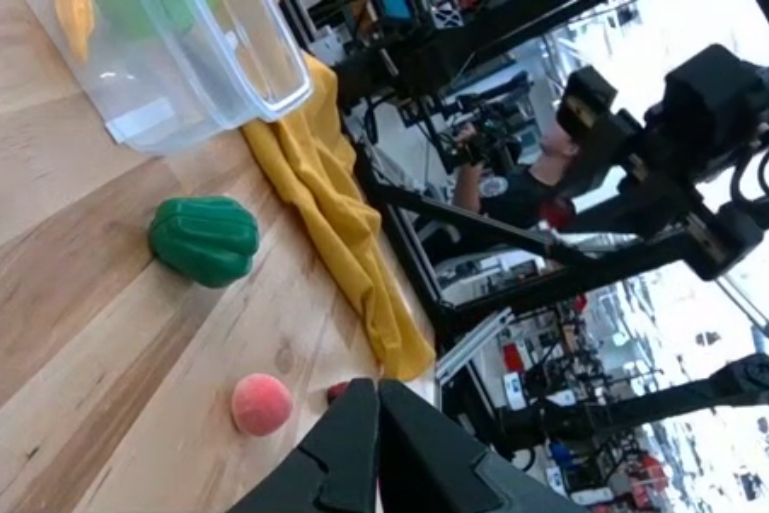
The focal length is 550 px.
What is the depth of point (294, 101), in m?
0.302
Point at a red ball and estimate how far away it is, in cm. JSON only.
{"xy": [260, 397], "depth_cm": 30.1}
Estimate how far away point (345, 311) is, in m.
0.527
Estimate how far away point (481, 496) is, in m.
0.062
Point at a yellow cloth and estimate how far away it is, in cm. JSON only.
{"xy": [302, 150], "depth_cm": 50.3}
